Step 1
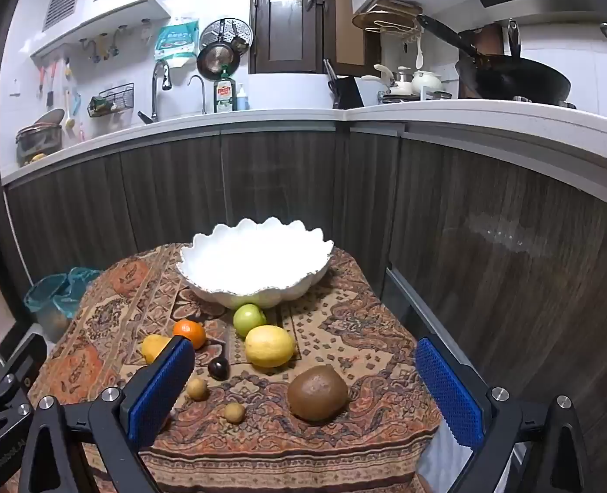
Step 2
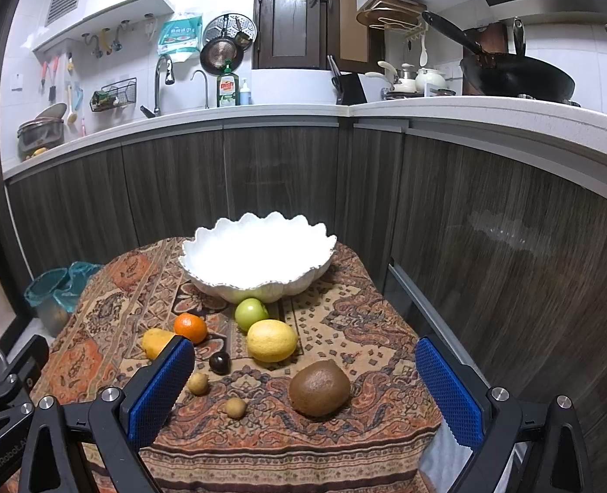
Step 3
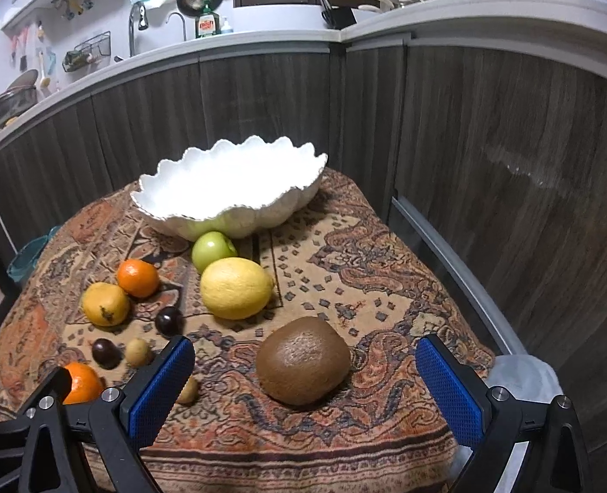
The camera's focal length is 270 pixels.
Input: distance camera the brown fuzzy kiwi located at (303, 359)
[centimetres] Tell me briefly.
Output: Maybe 15.3 centimeters.
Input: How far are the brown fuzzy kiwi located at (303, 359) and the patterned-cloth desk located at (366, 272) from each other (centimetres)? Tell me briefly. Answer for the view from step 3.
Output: Somewhere around 14.4 centimeters.
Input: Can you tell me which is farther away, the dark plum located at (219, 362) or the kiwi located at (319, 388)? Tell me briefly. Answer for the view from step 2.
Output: The dark plum sits farther back.
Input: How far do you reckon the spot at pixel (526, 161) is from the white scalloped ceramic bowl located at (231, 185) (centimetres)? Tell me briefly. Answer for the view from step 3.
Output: 44.2 centimeters
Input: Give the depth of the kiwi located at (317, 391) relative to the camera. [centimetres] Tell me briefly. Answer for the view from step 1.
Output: That's 23.7 centimeters.
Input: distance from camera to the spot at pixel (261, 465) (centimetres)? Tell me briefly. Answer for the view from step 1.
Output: Looks like 19.2 centimeters.
